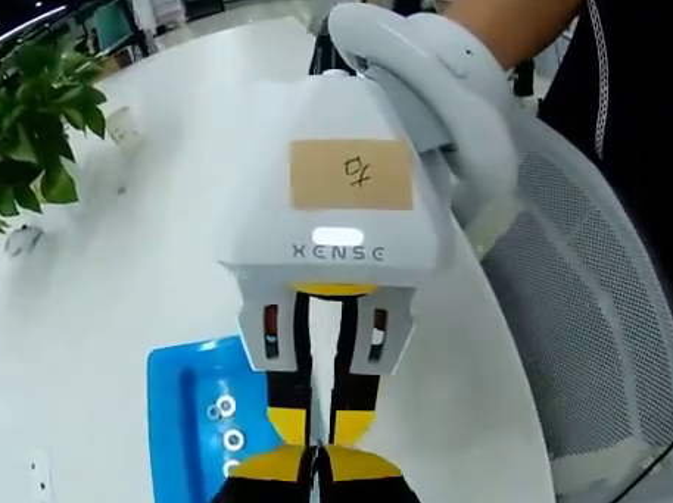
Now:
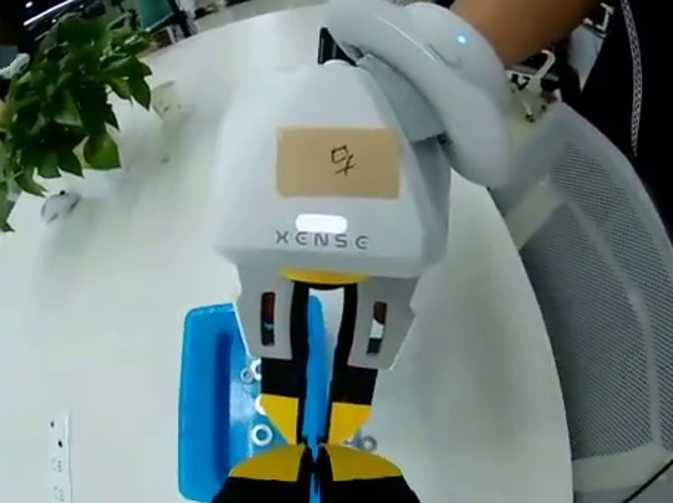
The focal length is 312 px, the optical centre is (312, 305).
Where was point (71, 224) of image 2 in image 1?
[34, 258]
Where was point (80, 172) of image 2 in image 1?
[38, 208]
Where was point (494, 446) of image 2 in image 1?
[466, 460]
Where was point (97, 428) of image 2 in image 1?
[75, 468]
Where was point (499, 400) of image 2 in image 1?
[468, 415]
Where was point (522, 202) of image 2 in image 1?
[482, 212]
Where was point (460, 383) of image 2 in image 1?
[426, 402]
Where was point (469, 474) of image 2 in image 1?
[443, 490]
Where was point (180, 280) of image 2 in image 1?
[141, 316]
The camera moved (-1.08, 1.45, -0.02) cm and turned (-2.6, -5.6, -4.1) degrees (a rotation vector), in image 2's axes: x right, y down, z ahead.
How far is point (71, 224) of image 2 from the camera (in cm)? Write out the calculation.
In image 1: (34, 258)
Lens distortion: too large to triangulate
Estimated depth: about 45.9 cm
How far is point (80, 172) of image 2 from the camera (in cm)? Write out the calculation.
In image 1: (38, 208)
Lens distortion: too large to triangulate
Estimated depth: about 34.2 cm
